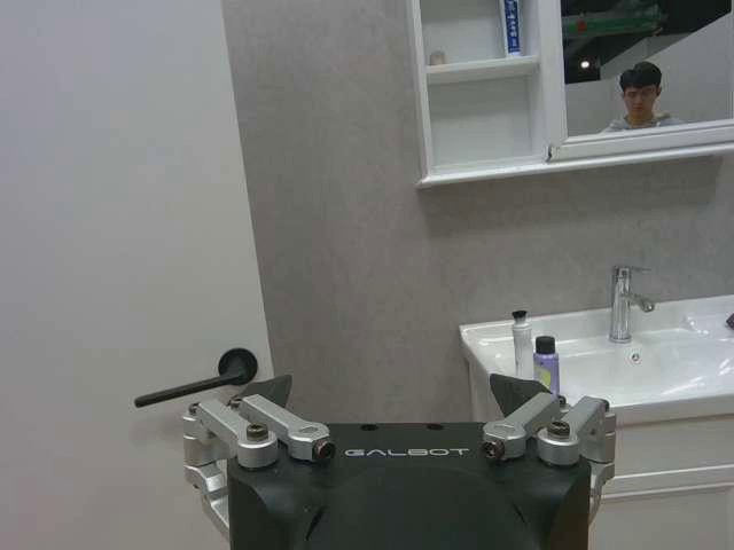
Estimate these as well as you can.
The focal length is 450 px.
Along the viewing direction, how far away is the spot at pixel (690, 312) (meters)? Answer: About 1.140 meters from the camera.
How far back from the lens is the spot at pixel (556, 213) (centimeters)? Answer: About 113.1 centimeters from the camera.
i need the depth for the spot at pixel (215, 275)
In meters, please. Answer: Approximately 0.586 meters.
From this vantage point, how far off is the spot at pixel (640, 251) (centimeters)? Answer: 114.8 centimeters from the camera.
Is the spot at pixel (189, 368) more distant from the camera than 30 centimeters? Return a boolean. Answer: true
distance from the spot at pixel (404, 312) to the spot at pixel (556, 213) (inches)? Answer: That's roughly 18.0 inches.
